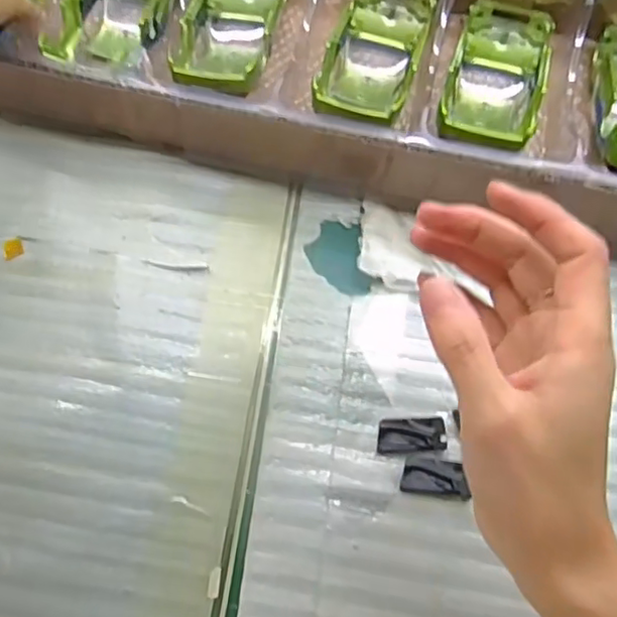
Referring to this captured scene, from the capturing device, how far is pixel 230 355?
331 mm

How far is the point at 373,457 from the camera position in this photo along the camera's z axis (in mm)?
314

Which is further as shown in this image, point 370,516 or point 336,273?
point 336,273

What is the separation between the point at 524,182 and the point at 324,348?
0.134 meters

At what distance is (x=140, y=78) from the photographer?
337mm

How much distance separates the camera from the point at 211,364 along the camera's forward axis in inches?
12.94

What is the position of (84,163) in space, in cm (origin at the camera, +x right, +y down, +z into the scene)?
(-14.1, -9.0, 37.4)

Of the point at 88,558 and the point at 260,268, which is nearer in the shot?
the point at 88,558

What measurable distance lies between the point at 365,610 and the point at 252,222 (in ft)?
0.681

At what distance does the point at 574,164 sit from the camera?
0.322 m

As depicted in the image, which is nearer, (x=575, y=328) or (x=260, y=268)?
(x=575, y=328)

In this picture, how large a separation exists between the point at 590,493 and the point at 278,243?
0.205 metres

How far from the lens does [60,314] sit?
330 mm

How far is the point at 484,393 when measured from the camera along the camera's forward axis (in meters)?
0.213

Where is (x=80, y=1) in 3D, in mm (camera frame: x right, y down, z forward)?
(-144, -193, 373)

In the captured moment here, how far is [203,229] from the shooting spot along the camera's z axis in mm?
357

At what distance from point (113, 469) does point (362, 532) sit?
122 mm

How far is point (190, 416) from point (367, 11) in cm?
28.6

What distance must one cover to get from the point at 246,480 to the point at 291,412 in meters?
0.040

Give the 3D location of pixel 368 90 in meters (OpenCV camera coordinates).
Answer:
(0.035, -0.138, 0.390)

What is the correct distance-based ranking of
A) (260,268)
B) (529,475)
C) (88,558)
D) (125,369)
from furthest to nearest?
(260,268), (125,369), (88,558), (529,475)

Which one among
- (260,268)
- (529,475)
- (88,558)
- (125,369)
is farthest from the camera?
(260,268)

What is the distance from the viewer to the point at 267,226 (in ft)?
1.191
